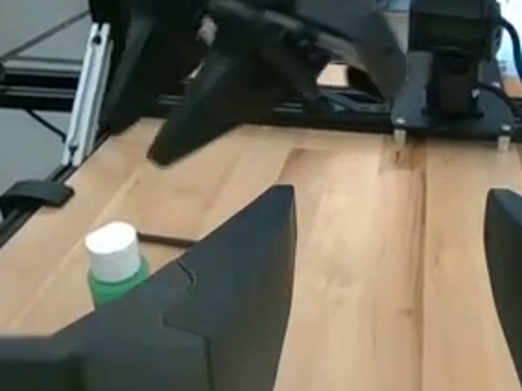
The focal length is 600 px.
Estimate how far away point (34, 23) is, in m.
3.481
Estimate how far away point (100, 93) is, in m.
0.619
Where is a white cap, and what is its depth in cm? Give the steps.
Pixel: (111, 242)
Opposite edges: (108, 223), (119, 281)
Size in the image = sqrt((119 - 108)^2 + (281 - 223)^2) = 59 px
Actual size: about 3.3 cm
Depth = focal length * actual size / size in the image = 600 * 3.3 / 59 = 33.6 cm
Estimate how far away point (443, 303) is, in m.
0.425
